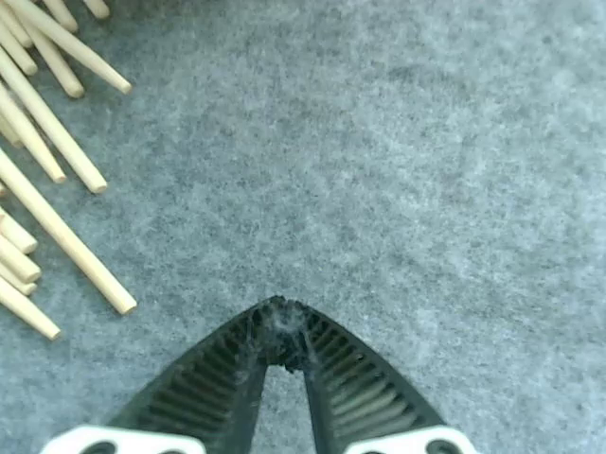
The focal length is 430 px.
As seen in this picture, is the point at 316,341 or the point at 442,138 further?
the point at 442,138

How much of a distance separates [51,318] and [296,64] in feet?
0.379

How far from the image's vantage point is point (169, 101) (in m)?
0.147

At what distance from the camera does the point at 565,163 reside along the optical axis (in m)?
0.144

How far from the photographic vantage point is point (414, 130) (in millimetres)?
146

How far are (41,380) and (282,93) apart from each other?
0.393ft

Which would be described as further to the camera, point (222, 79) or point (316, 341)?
point (222, 79)

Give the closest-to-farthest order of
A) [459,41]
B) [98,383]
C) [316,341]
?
[316,341], [98,383], [459,41]

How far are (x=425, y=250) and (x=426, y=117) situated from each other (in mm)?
46

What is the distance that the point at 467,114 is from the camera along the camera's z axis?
14.7 cm

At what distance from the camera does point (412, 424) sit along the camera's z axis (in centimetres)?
8.1

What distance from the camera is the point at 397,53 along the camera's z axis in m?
0.151

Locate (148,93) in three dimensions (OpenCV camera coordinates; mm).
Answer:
(-57, -46, 147)

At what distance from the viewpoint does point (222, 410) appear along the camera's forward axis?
8.3 cm

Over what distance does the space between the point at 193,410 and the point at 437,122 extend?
11.6 centimetres

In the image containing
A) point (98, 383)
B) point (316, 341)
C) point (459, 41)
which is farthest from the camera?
point (459, 41)

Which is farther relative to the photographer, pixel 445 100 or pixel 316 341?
pixel 445 100

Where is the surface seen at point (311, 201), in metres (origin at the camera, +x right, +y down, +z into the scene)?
(-0.001, -0.009, 0.142)

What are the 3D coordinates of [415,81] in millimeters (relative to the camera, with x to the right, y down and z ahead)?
(35, -51, 149)

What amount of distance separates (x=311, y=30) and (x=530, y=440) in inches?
5.96

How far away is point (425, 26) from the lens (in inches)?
5.99

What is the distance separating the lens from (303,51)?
15.0 centimetres

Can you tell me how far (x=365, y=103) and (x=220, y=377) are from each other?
0.332 feet
